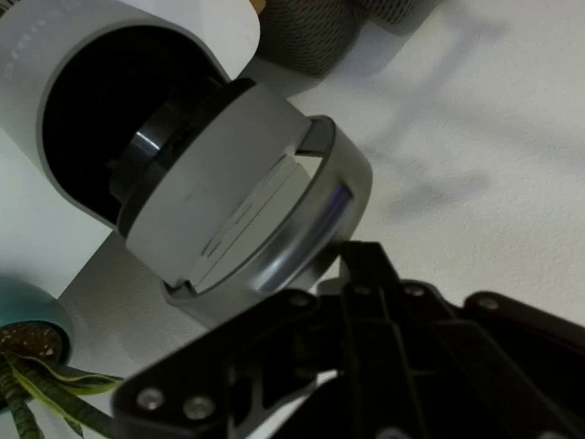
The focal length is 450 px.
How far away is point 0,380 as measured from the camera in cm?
45.9

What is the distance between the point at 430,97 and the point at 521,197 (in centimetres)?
23.7

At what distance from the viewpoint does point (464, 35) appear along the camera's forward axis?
792 mm

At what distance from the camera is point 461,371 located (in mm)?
89

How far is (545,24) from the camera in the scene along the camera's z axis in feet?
2.414

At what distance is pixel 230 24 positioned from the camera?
1.909ft

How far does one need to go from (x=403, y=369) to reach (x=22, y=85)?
21.6 cm

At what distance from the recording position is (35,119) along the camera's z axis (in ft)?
0.658

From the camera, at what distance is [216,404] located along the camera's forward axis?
0.283 ft

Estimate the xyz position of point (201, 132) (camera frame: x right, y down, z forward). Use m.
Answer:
(-0.035, -0.034, 0.172)

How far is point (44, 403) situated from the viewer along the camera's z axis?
0.444 meters

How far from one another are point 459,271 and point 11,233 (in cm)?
59.2

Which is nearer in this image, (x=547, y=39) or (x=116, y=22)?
(x=116, y=22)

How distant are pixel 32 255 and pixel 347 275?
0.531 meters

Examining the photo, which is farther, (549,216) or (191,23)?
(549,216)

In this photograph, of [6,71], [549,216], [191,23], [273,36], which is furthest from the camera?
[273,36]

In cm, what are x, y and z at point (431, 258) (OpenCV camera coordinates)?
(21.0, 5.9, 68.0)

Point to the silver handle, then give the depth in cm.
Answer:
(290, 243), 17.1 cm
